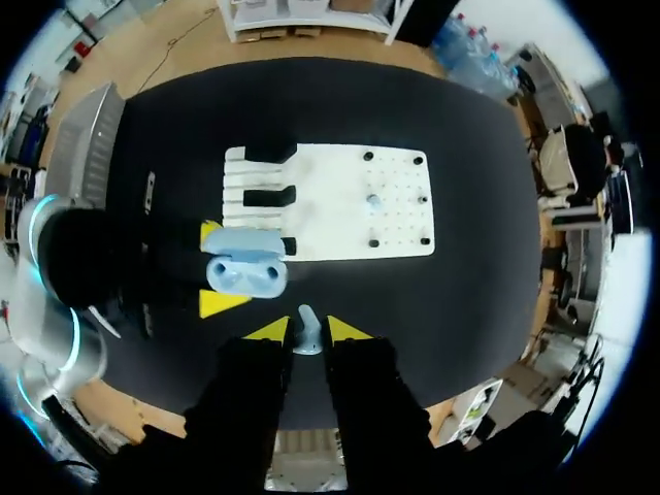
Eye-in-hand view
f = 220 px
Query: Please report the distance between the lens and the point at (213, 365).
Result: 27.9 centimeters
Query: Which is more close to camera, the small pale earbud @ (306, 335) or the point at (194, 395)?
Result: The small pale earbud @ (306, 335)
Query: Give me the depth of the point at (362, 298).
Result: 29.2 centimeters
Query: The point at (190, 342) is how far from the camera?
Result: 27.5 centimeters
Query: Determine the distance from the small pale earbud @ (306, 335) to the point at (362, 298).
Result: 20.9 centimeters
Query: What is the distance between the camera and the point at (431, 282)?
Result: 29.9 centimeters
